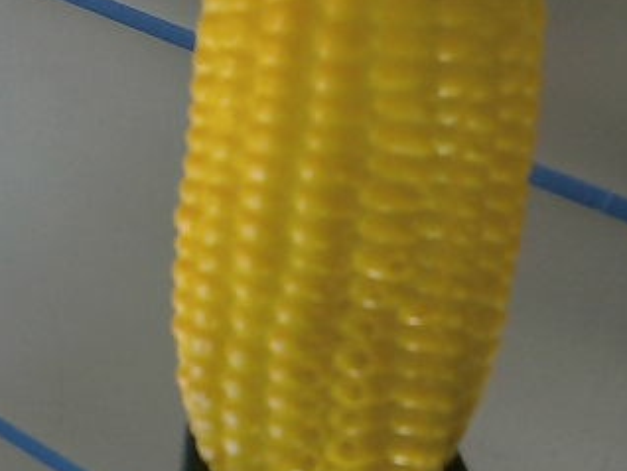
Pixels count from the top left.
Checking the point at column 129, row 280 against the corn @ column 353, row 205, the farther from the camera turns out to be the point at column 129, row 280.
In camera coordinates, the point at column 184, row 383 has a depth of 145 mm.
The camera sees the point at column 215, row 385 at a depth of 140 mm.
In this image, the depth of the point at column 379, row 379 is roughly 135 mm.
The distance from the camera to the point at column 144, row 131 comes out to 458 mm.
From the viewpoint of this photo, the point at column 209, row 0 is 136 mm away.
